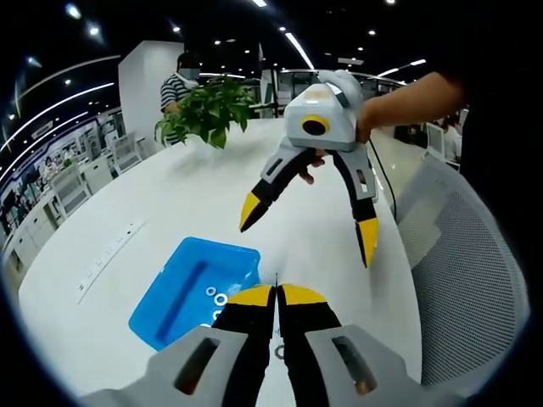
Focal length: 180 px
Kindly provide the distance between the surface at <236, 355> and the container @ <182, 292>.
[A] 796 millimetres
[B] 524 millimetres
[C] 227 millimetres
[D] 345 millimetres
[C]
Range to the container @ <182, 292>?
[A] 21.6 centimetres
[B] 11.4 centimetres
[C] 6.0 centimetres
[A]
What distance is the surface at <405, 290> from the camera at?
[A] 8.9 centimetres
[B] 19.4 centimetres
[B]
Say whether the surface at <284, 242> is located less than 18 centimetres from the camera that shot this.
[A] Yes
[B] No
[B]
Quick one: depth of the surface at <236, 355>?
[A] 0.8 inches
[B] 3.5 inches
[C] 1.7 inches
[C]
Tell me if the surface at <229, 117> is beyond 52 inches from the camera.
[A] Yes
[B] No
[B]
